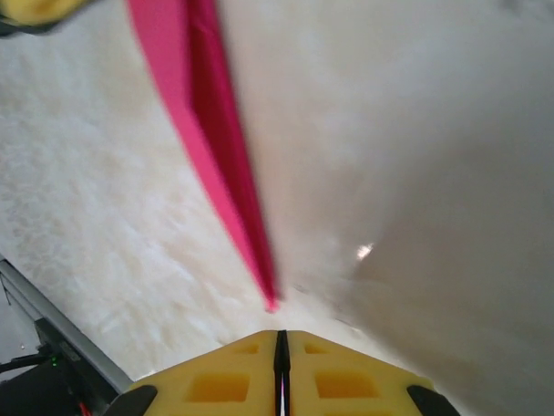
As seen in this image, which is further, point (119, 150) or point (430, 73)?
point (119, 150)

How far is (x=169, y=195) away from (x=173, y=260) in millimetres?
31

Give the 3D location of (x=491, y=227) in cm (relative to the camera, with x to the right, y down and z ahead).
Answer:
(4.2, 0.4, 7.0)

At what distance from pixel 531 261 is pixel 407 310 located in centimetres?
3.0

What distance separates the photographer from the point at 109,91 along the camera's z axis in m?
0.16

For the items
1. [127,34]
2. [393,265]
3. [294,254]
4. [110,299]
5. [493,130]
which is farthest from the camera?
[110,299]

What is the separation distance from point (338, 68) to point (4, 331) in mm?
705

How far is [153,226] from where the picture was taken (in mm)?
166

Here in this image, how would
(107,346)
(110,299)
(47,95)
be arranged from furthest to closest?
(107,346) > (110,299) > (47,95)

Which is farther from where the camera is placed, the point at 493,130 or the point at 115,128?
the point at 115,128

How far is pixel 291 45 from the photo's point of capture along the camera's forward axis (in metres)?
0.09

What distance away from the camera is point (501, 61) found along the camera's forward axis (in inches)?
2.43

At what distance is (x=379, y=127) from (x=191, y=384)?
6.6 centimetres

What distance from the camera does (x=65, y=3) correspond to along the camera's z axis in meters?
0.12

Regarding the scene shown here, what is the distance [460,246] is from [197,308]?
0.12 meters

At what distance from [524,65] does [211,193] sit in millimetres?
88

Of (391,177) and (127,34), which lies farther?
(127,34)

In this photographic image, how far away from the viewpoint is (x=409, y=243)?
0.08 m

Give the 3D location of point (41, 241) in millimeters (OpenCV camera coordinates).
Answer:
(-210, 30, 319)

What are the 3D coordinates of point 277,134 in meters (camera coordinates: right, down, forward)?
(0.000, -0.021, 0.101)

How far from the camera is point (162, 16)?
10.7 centimetres

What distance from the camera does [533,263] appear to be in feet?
0.22

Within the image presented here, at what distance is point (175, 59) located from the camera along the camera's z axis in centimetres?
10.8
